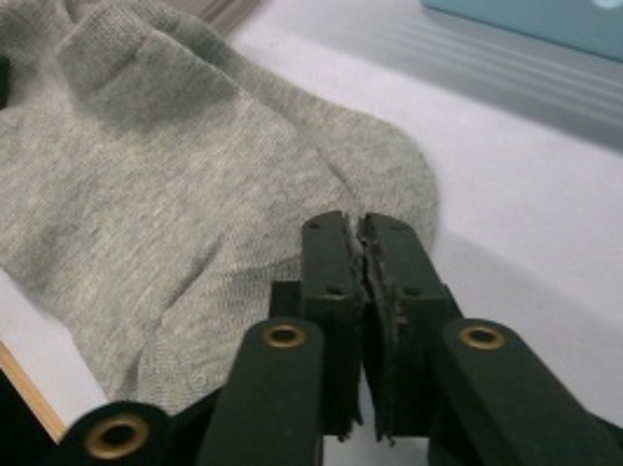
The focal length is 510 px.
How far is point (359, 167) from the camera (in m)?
0.122
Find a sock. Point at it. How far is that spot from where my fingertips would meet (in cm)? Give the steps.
Where the fingertips would meet: at (350, 252), depth ~ 11.2 cm
Sock: at (137, 186), depth ~ 13.2 cm
Forward = object depth - fingertip depth = 13.2 - 11.2 = 2.0 cm
Right of the fingertips ~ -5.4 cm
Down from the fingertips ~ -1.6 cm
Straight-line distance = sqrt(forward**2 + right**2 + down**2) = sqrt(2.0**2 + (-5.4)**2 + (-1.6)**2) = 6.0 cm
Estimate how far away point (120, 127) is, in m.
0.139
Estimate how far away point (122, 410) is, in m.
0.056
